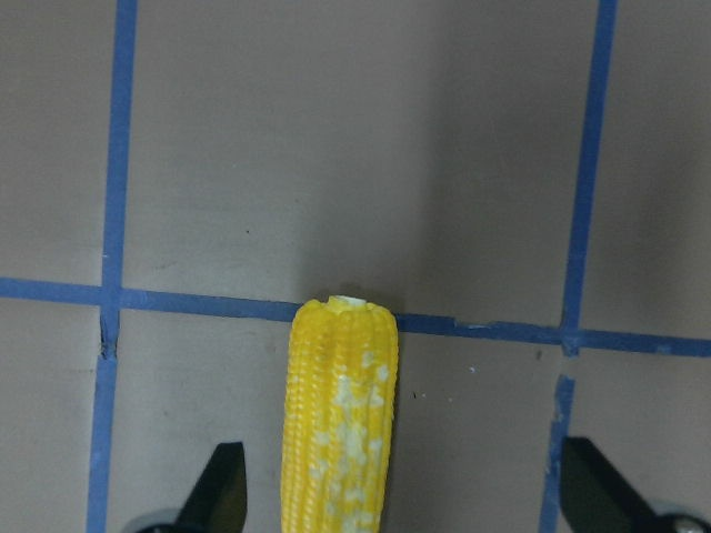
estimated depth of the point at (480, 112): 23.5 cm
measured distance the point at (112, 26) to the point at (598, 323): 26.0 cm
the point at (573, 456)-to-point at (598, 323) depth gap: 11.0 cm
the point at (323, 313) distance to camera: 21.6 cm
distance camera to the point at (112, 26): 22.4 cm
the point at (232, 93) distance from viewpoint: 22.9 cm
